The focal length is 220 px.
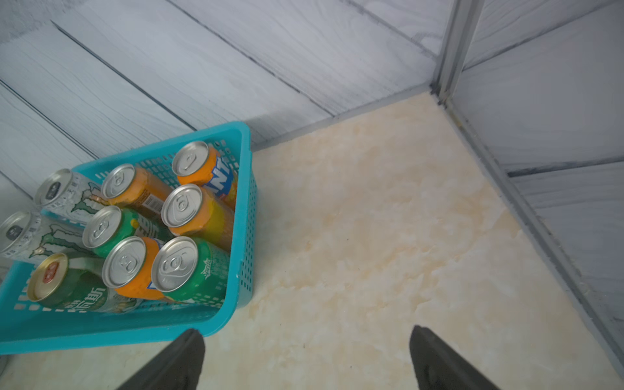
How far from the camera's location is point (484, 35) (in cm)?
31.2

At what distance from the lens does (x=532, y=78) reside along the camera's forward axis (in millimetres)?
277

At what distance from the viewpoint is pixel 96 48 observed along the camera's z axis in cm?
30.5

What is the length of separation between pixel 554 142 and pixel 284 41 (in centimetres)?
37.7

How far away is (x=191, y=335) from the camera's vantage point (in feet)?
0.285

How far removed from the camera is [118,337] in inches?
8.52

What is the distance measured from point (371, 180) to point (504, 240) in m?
0.176

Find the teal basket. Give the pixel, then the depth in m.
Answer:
(246, 219), 0.254 m

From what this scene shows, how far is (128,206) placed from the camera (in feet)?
0.998

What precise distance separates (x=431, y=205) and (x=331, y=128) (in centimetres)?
21.4

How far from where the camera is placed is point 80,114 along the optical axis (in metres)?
0.373

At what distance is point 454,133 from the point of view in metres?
0.341

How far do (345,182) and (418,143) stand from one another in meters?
0.131

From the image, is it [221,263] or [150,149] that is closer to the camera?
[221,263]

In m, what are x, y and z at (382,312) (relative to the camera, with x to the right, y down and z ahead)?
(0.090, 0.119, 0.263)

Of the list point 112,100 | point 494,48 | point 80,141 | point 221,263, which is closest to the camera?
point 221,263

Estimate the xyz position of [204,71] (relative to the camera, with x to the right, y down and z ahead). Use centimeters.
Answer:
(-16.2, -19.8, 34.3)
